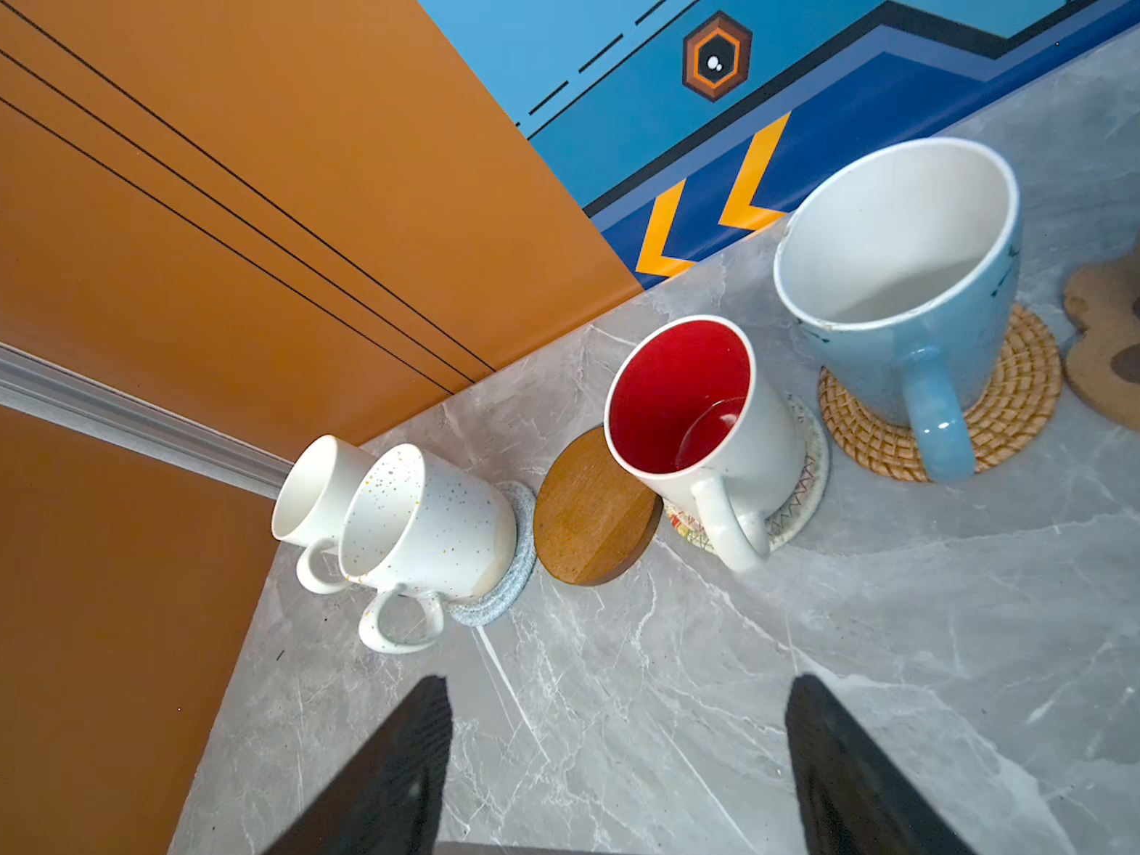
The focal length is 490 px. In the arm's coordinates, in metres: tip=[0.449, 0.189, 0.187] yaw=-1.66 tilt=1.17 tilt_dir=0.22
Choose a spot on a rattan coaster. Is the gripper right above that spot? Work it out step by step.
Rattan coaster: pixel (1011, 412)
Spot straight below the gripper: (850, 743)
Offset right in the picture ≈ 0.105 m
Offset up in the picture ≈ 0.119 m
Picture right, in the arm's axes = (cos(yaw), sin(yaw)) = (cos(-1.66), sin(-1.66)) = (-0.089, -0.996)
Picture up, in the arm's axes = (-sin(yaw), cos(yaw)) = (0.996, -0.089)
Move = offset right * picture right + offset up * picture up = 0.105 * (-0.089, -0.996) + 0.119 * (0.996, -0.089) = (0.109, -0.115) m
Target = tip + move = (0.449, 0.189) + (0.109, -0.115) = (0.558, 0.074) m
Length of the move = sqrt(0.109^2 + (-0.115)^2) = 0.158 m
Lined up (within 0.02 m)? 0.158 >= 0.02, so no
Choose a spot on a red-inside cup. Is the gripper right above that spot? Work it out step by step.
Red-inside cup: pixel (677, 401)
Spot straight below the gripper: (850, 743)
Offset right in the picture ≈ -0.045 m
Offset up in the picture ≈ 0.162 m
Picture right, in the arm's axes = (cos(yaw), sin(yaw)) = (cos(-1.66), sin(-1.66)) = (-0.089, -0.996)
Picture up, in the arm's axes = (-sin(yaw), cos(yaw)) = (0.996, -0.089)
Move = offset right * picture right + offset up * picture up = -0.045 * (-0.089, -0.996) + 0.162 * (0.996, -0.089) = (0.165, 0.030) m
Target = tip + move = (0.449, 0.189) + (0.165, 0.030) = (0.614, 0.219) m
Length of the move = sqrt(0.165^2 + 0.030^2) = 0.168 m
Lined up (within 0.02 m)? 0.168 >= 0.02, so no
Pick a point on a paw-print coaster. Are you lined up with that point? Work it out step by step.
Paw-print coaster: pixel (1122, 352)
Spot straight below the gripper: (850, 743)
Offset right in the picture ≈ 0.149 m
Offset up in the picture ≈ 0.130 m
Picture right, in the arm's axes = (cos(yaw), sin(yaw)) = (cos(-1.66), sin(-1.66)) = (-0.089, -0.996)
Picture up, in the arm's axes = (-sin(yaw), cos(yaw)) = (0.996, -0.089)
Move = offset right * picture right + offset up * picture up = 0.149 * (-0.089, -0.996) + 0.130 * (0.996, -0.089) = (0.116, -0.160) m
Target = tip + move = (0.449, 0.189) + (0.116, -0.160) = (0.565, 0.029) m
Length of the move = sqrt(0.116^2 + (-0.160)^2) = 0.198 m
Lined up (within 0.02 m)? 0.198 >= 0.02, so no
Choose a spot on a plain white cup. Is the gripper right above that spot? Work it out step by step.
Plain white cup: pixel (431, 521)
Spot straight below the gripper: (850, 743)
Offset right in the picture ≈ -0.202 m
Offset up in the picture ≈ 0.115 m
Picture right, in the arm's axes = (cos(yaw), sin(yaw)) = (cos(-1.66), sin(-1.66)) = (-0.089, -0.996)
Picture up, in the arm's axes = (-sin(yaw), cos(yaw)) = (0.996, -0.089)
Move = offset right * picture right + offset up * picture up = -0.202 * (-0.089, -0.996) + 0.115 * (0.996, -0.089) = (0.133, 0.191) m
Target = tip + move = (0.449, 0.189) + (0.133, 0.191) = (0.582, 0.380) m
Length of the move = sqrt(0.133^2 + 0.191^2) = 0.233 m
Lined up (within 0.02 m)? 0.233 >= 0.02, so no
